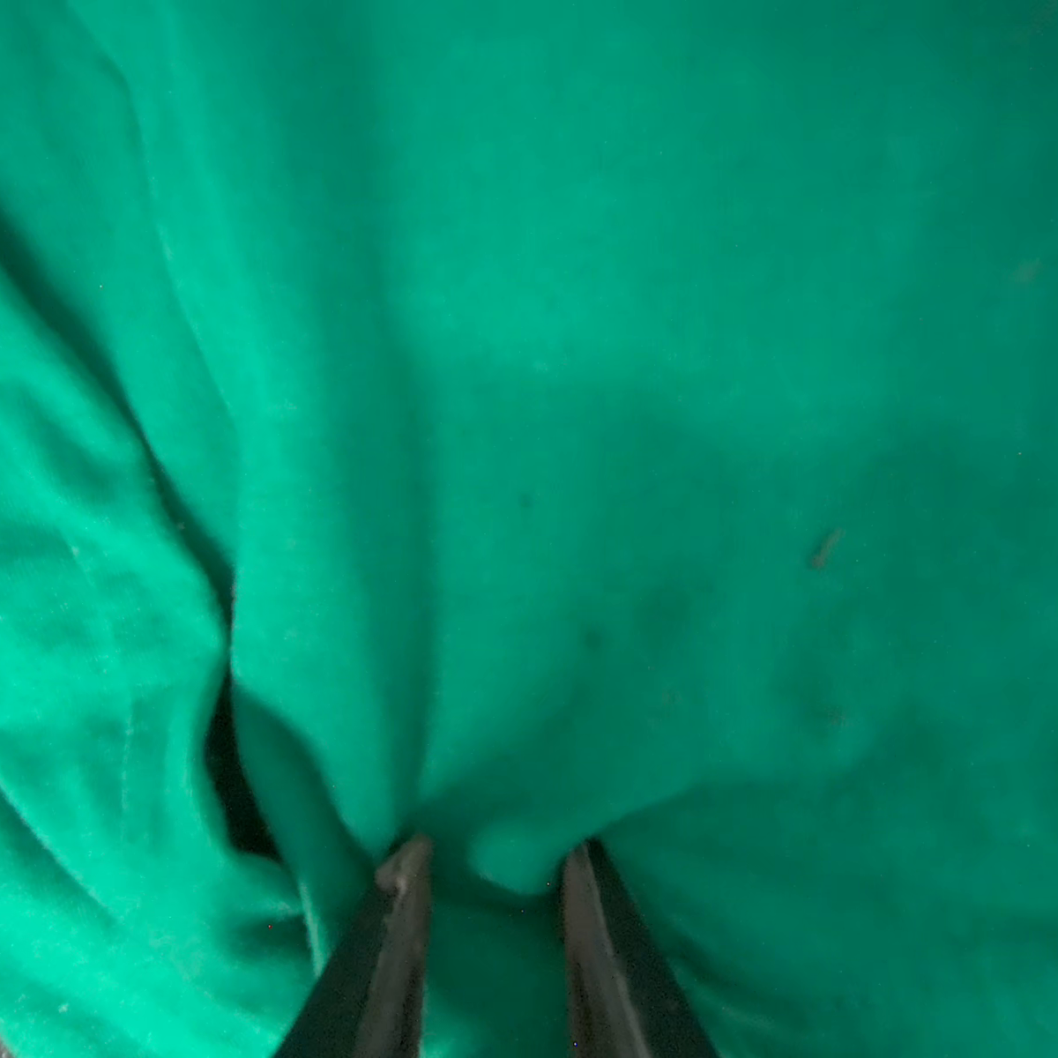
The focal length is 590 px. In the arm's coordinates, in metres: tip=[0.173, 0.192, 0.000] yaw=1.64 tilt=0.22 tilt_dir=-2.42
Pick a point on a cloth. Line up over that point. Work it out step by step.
Cloth: at (500, 366)
Spot straight below the gripper: (499, 874)
Gap right in the image ≈ -0.001 m
Gap up in the image ≈ 0.073 m
Image right, in the arm's axes = (cos(yaw), sin(yaw)) = (cos(1.64), sin(1.64)) = (-0.069, 0.998)
Image up, in the arm's axes = (-sin(yaw), cos(yaw)) = (-0.998, -0.069)
Move = gap right · image right + gap up · image up = -0.001 · (-0.069, 0.998) + 0.073 · (-0.998, -0.069) = (-0.073, -0.006) m
New position = tip + move = (0.173, 0.192) + (-0.073, -0.006) = (0.100, 0.186) m
Length of the move = √((-0.073)² + (-0.006)²) = 0.073 m
Already lined up (within 0.02 m)? 0.073 ≥ 0.02, so no
